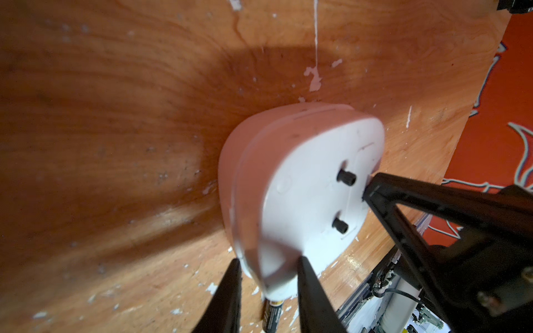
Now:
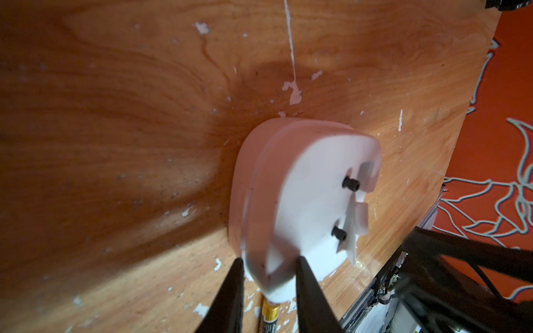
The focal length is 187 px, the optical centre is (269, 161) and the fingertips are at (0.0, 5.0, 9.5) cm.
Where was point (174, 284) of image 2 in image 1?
[190, 261]
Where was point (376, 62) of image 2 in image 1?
[392, 55]
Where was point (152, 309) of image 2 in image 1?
[168, 285]
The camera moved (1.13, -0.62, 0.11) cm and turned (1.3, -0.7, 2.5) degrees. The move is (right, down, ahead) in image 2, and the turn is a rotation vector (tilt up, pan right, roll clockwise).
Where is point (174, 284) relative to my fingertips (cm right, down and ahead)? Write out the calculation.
Match in image 1: (190, 261)
Lens distortion: small
Corrected for the turn = (190, 261) rotated by (-1.3, 0.7, -2.5) degrees = (196, 269)
Parallax in x = 196 − 174 = 22 px
Pixels from centre = 196 − 269 = -73 px
Depth = (focal length × move right − pixels from centre × move ahead) / parallax = (187 × 1.13 − (-73) × 0.11) / 22 = (211.31 − (-8.03)) / 22 = 219.34 / 22 = 10.0 cm
Right of the camera ≈ -5.1 cm
Down from the camera ≈ 6.1 cm
From the fingertips = (right, down, depth) − fingertips = (-5.1, 6.1, 10.0) − (0.0, 5.0, 9.5) = (-5.1, 1.1, 0.5) cm
Is that point where the fingertips would close? no
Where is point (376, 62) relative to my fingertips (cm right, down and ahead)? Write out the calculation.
Match in image 1: (392, 55)
Lens distortion: small
Corrected for the turn = (392, 55) rotated by (-1.3, 0.7, -2.5) degrees = (389, 54)
Parallax in x = 389 − 376 = 13 px
Pixels from centre = 389 − 269 = 120 px
Depth = (focal length × move right − pixels from centre × move ahead) / parallax = (187 × 1.13 − 120 × 0.11) / 13 = (211.31 − 13.2) / 13 = 198.11 / 13 = 15.2 cm
Right of the camera ≈ 8.7 cm
Down from the camera ≈ -7.5 cm
From the fingertips = (right, down, depth) − fingertips = (8.7, -7.5, 15.2) − (0.0, 5.0, 9.5) = (8.7, -12.5, 5.7) cm
Is that point where the fingertips would close? no
